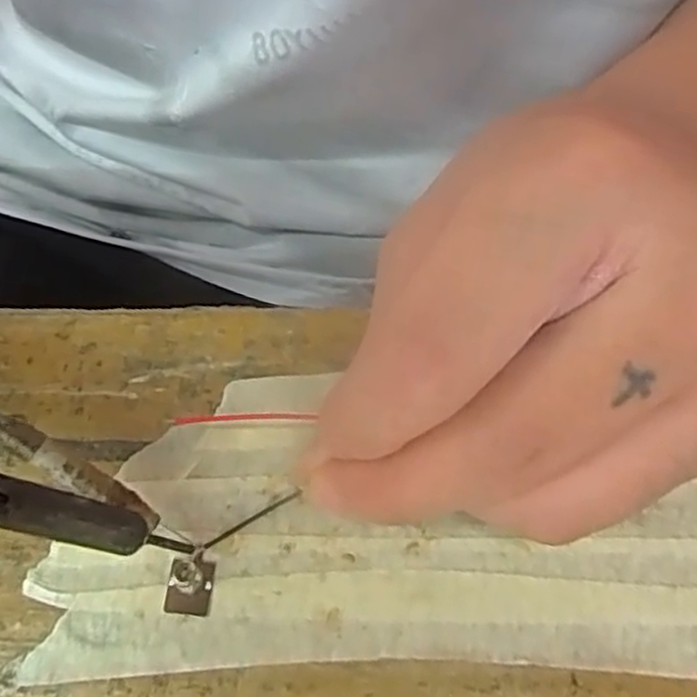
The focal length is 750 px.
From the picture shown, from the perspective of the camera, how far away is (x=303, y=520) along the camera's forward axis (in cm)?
16.6

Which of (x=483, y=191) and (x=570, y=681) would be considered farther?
(x=570, y=681)

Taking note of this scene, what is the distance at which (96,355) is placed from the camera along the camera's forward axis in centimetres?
18.3

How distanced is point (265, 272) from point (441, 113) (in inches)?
4.48

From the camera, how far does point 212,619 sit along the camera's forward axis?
0.516 ft

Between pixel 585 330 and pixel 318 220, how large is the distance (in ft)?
0.758

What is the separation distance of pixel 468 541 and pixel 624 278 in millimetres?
72

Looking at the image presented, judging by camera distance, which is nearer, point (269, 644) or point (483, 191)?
point (483, 191)

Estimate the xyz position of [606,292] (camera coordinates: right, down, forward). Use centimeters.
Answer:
(4.1, -0.9, 12.1)

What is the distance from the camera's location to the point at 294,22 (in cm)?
24.4

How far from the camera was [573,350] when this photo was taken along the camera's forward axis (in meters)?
0.123

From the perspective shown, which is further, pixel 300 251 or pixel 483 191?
pixel 300 251

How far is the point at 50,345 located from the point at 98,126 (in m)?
0.179

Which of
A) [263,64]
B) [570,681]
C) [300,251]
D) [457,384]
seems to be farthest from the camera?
[300,251]

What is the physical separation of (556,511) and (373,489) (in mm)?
33

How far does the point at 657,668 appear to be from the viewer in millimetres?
154

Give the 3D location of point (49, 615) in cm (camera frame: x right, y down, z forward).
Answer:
(-6.3, 5.6, 15.8)

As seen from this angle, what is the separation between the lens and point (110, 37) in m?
0.294

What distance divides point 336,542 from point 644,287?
0.084 meters

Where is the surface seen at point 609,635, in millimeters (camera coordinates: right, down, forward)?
(53, 58, 157)

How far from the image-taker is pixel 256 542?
0.540ft

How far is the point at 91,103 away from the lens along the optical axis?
328 mm

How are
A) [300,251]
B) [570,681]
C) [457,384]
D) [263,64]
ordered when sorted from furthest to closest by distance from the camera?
[300,251]
[263,64]
[570,681]
[457,384]
